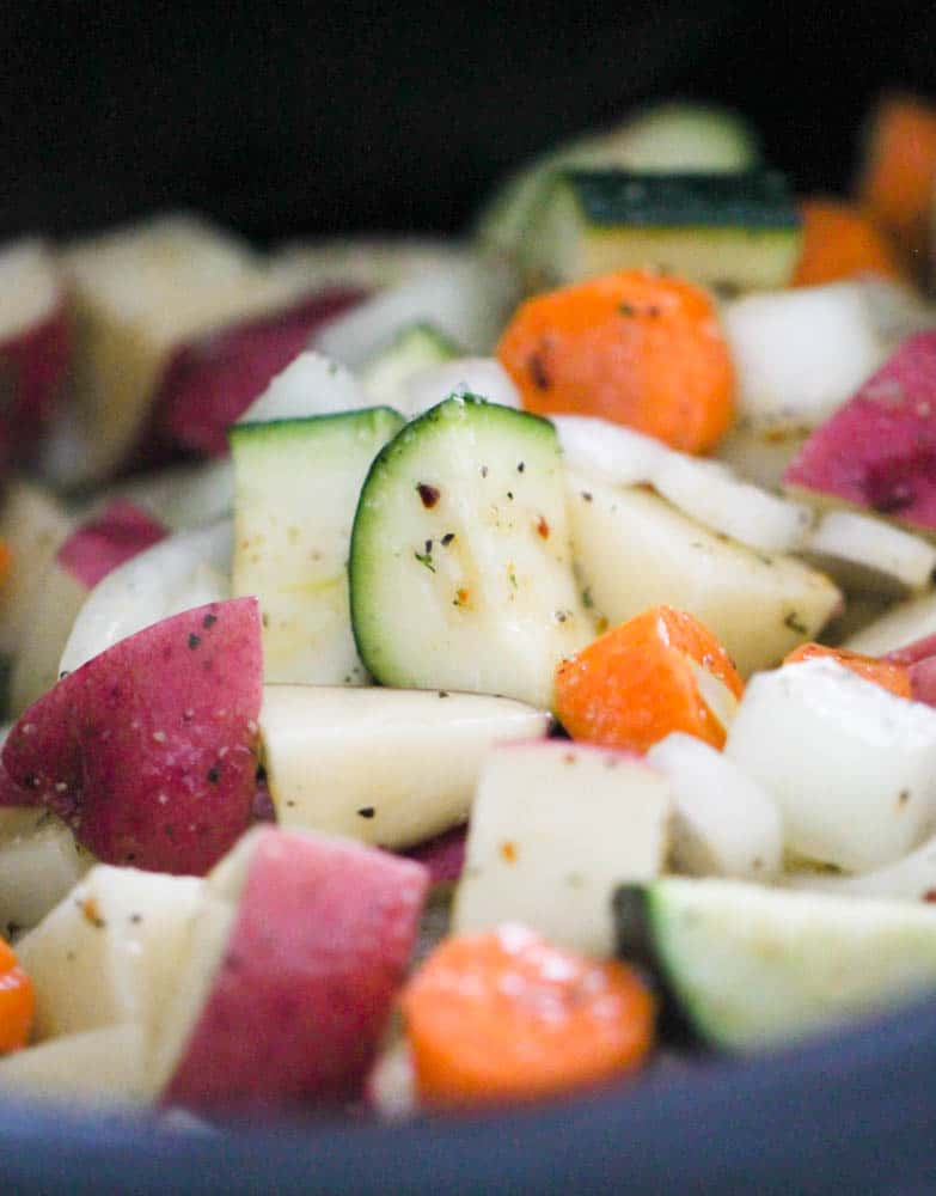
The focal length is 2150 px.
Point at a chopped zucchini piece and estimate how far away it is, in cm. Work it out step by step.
Pixel: (665, 227)
Edges: (528, 230), (799, 227)
Size in pixels = sqrt((799 - 528)^2 + (230 - 227)^2) = 271 px
Real size: about 3.6 cm
Distance = focal length * real size / size in pixels = 2150 * 3.6 / 271 = 28.6 cm
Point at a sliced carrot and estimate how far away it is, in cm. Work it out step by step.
Pixel: (521, 1019)
Edges: (407, 1024), (653, 1014)
Size in pixels = sqrt((653 - 407)^2 + (1024 - 1014)^2) = 246 px
Real size: about 2.2 cm
Distance = focal length * real size / size in pixels = 2150 * 2.2 / 246 = 19.2 cm
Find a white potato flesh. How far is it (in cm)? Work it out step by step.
Pixel: (381, 757)
Edges: (267, 767), (546, 731)
Size in pixels = sqrt((546 - 267)^2 + (767 - 731)^2) = 281 px
Real size: about 2.9 cm
Distance = focal length * real size / size in pixels = 2150 * 2.9 / 281 = 22.2 cm
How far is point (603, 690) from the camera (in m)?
0.223
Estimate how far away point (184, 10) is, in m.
0.333
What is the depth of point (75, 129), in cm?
33.9
